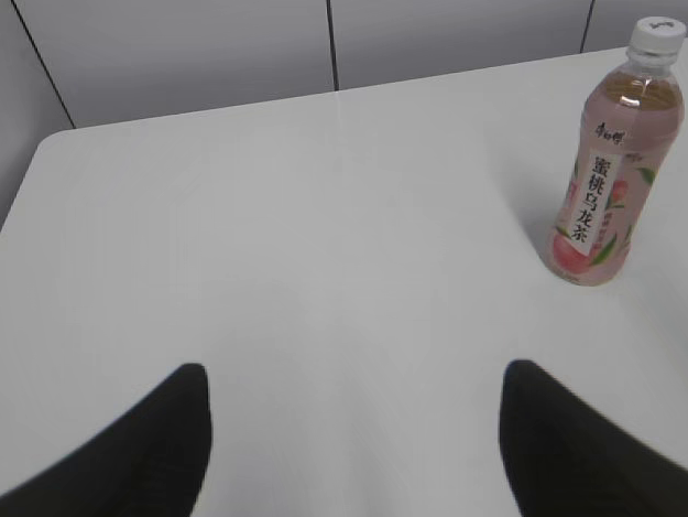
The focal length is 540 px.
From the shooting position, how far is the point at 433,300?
467 millimetres

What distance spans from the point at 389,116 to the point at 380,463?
43.8cm

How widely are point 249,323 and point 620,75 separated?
336mm

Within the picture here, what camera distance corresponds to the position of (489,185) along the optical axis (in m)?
0.567

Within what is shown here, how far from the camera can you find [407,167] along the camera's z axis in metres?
0.601

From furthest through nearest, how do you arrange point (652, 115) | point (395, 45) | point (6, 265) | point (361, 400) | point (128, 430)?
point (395, 45) > point (6, 265) > point (361, 400) > point (652, 115) > point (128, 430)

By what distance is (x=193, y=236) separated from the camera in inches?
21.52

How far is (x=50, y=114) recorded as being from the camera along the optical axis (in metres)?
0.759

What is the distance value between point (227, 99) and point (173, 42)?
109mm

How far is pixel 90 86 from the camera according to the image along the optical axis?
77.5 centimetres

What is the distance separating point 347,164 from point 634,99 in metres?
0.316

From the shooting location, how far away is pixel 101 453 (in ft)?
0.269

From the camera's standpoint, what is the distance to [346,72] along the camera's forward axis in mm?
812

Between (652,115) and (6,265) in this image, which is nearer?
(652,115)

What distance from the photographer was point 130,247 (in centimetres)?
54.2

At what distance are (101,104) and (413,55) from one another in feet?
1.533

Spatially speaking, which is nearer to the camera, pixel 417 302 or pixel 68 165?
pixel 417 302

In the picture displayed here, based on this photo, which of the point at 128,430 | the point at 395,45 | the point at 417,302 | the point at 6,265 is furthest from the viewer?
the point at 395,45

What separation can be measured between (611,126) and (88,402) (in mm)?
430

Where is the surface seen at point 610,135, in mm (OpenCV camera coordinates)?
(182, -84, 370)

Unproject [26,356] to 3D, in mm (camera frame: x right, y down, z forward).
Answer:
(-264, 81, 458)

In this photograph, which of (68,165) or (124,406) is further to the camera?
(68,165)

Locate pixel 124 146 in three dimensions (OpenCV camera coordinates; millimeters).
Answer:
(-272, -140, 672)
